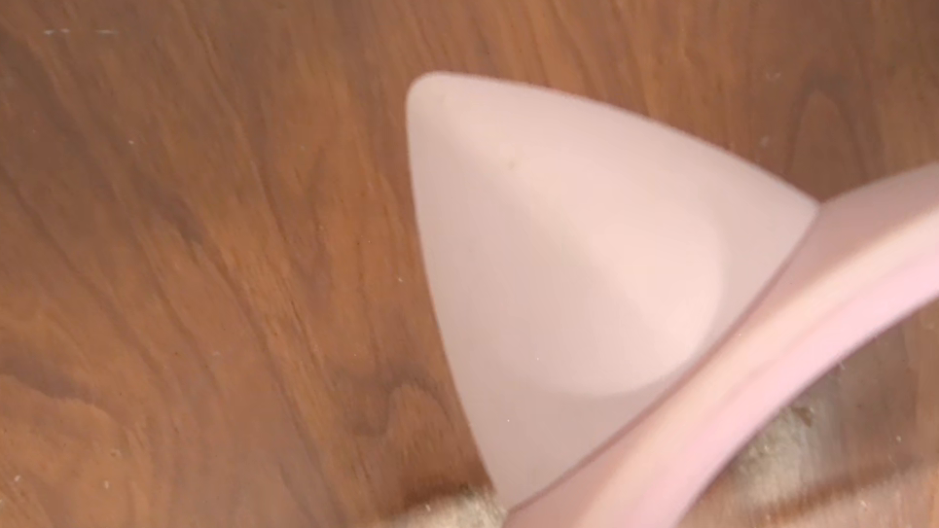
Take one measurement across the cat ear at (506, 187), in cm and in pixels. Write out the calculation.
True size ≈ 4.5 cm
Opposite edges: (413, 86), (680, 375)
Size in pixels = √((680 - 413)² + (375 - 86)²) = 393 px
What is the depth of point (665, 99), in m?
0.179
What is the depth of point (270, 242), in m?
0.173
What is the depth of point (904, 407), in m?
0.211
